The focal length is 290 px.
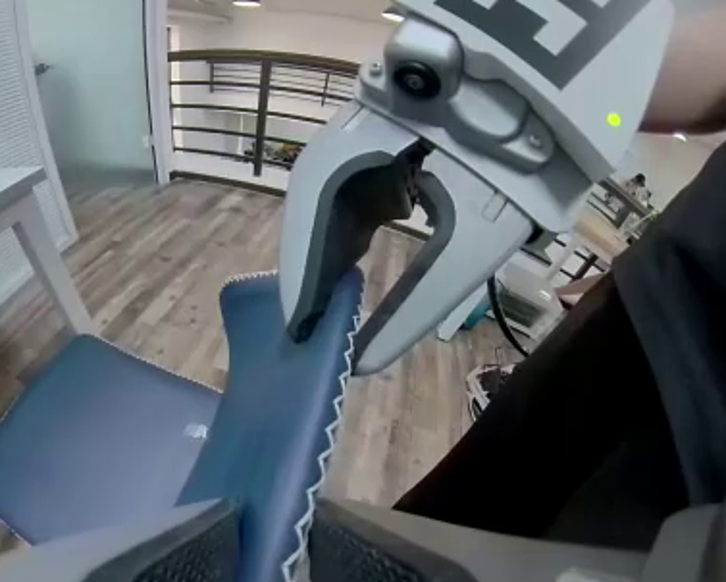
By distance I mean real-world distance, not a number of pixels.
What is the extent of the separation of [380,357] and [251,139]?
2452mm

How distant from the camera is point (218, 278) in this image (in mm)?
1277

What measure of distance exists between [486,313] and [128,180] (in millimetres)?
2617

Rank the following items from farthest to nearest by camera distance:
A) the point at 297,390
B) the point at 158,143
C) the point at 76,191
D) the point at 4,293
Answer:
the point at 158,143 > the point at 76,191 > the point at 4,293 > the point at 297,390

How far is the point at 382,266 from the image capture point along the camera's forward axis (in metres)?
1.729

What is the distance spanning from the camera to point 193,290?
1.172 meters

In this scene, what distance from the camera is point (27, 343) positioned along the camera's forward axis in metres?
0.661

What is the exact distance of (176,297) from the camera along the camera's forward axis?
1106 mm

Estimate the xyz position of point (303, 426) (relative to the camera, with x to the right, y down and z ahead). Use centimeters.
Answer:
(-2.0, 4.9, 9.7)

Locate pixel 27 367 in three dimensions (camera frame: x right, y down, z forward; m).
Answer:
(-1.249, 0.218, 0.600)

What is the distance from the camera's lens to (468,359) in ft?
4.576

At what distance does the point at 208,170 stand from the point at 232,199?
42.4 centimetres

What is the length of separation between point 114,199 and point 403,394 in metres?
2.251

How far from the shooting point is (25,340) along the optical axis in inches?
26.21

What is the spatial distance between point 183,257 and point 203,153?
1.292m

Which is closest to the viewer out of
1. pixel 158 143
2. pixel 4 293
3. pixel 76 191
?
pixel 4 293

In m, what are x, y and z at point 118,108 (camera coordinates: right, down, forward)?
(-1.480, -1.353, 1.413)

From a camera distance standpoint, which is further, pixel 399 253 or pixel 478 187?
pixel 399 253

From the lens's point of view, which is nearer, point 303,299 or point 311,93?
point 303,299

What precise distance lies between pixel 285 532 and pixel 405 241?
6.782 ft

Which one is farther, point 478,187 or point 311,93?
point 311,93

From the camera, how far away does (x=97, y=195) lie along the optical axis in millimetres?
1568

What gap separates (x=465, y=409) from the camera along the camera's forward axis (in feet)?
3.810
